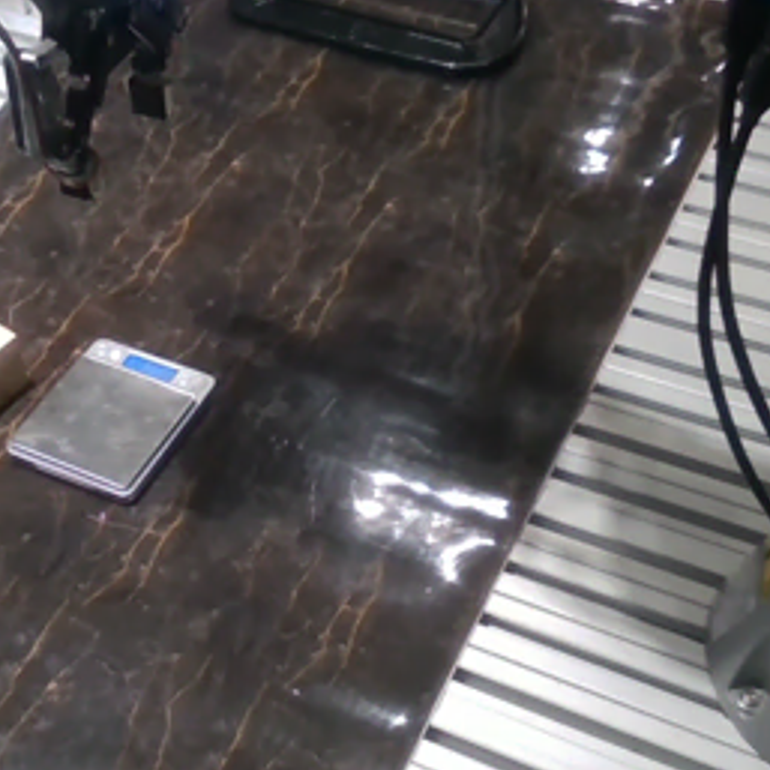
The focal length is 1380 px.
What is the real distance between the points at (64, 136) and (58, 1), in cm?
7.7
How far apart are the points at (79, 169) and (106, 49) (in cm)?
7.2
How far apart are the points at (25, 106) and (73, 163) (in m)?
0.054
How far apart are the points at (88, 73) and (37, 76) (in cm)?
4.4
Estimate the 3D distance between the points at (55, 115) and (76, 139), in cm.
2.9
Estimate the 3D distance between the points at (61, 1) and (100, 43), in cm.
3.8
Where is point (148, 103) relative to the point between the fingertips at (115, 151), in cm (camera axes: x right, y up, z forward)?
1.8, 3.4, 2.0
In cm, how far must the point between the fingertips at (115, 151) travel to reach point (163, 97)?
4.7
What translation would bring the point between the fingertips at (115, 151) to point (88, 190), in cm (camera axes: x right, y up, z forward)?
-1.1, -3.0, -3.5
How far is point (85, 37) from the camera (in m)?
0.757
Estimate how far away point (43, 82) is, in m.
0.732
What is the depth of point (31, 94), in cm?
74.2
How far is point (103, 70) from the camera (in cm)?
77.3
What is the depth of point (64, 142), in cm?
77.8
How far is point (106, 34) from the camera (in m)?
0.762
